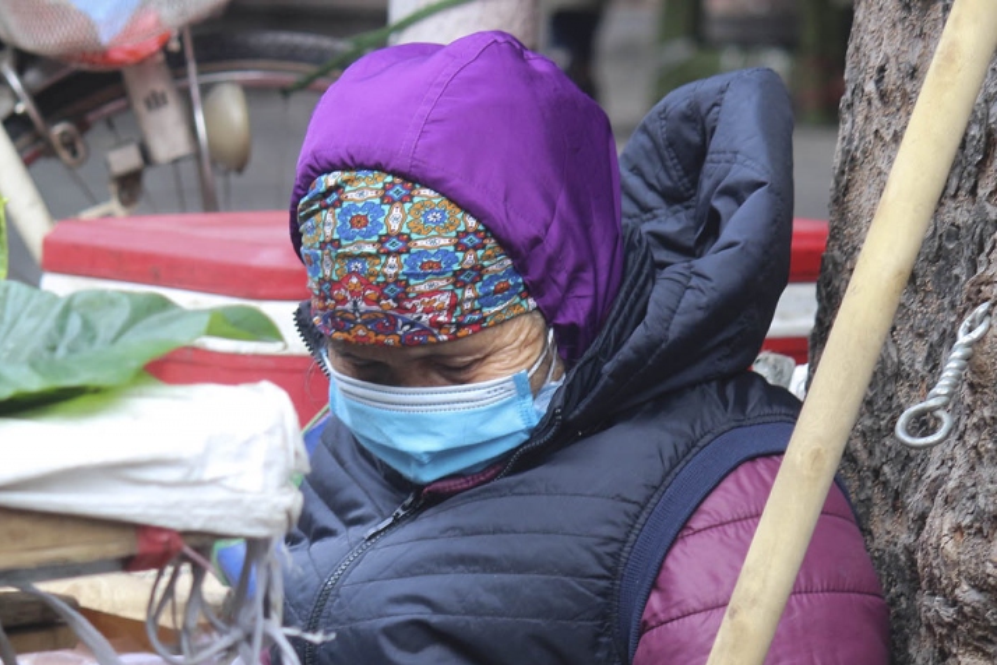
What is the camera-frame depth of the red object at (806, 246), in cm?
340.4
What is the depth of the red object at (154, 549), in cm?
248.2
